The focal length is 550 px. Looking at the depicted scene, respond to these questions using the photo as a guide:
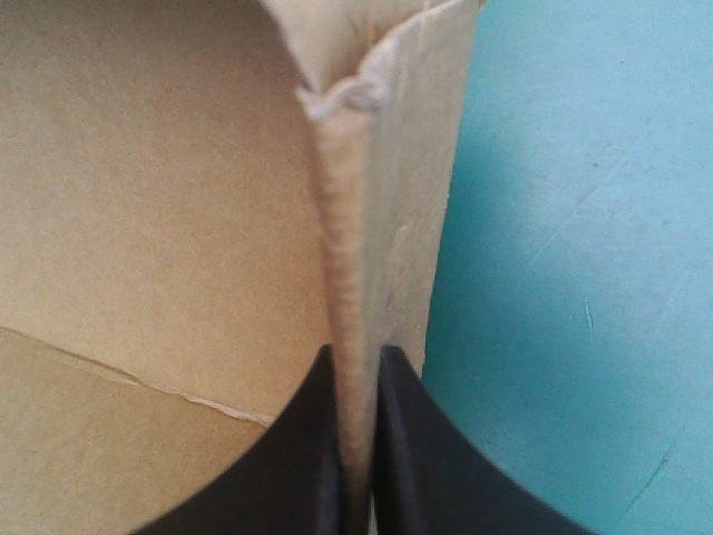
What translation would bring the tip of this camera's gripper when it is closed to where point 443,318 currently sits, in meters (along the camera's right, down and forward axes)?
(0.033, -0.003, 0.090)

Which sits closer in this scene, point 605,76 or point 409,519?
point 409,519

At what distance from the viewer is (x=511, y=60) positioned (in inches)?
8.25

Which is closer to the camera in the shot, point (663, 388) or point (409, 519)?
point (409, 519)

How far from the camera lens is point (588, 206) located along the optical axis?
0.20m

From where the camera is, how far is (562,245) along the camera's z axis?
0.20m

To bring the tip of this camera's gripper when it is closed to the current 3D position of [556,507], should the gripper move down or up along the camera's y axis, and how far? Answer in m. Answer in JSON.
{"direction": "down", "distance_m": 0.062}

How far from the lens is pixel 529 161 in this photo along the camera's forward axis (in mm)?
206

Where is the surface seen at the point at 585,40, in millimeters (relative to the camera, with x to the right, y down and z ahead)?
(84, -73, 202)

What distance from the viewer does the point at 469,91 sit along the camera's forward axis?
8.39 inches

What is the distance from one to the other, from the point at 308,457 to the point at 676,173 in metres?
0.17

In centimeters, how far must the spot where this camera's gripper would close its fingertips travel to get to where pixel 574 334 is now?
10.8

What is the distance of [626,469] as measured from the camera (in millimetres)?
191

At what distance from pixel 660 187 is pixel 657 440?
0.09 m

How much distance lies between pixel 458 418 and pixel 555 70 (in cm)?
13.5

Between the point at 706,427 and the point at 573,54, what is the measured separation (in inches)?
5.37

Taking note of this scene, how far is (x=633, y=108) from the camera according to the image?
7.70 inches

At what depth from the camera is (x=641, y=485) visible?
0.19m

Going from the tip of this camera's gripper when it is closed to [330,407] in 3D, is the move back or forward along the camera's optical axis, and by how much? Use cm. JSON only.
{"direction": "back", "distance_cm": 3.1}

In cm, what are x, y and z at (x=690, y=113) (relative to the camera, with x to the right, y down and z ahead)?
(11.5, -4.4, 19.0)

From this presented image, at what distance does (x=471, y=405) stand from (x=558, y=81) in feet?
0.41

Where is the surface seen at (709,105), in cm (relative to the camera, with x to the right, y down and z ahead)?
(12.0, -4.6, 18.8)

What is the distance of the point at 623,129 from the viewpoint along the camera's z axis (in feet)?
0.64
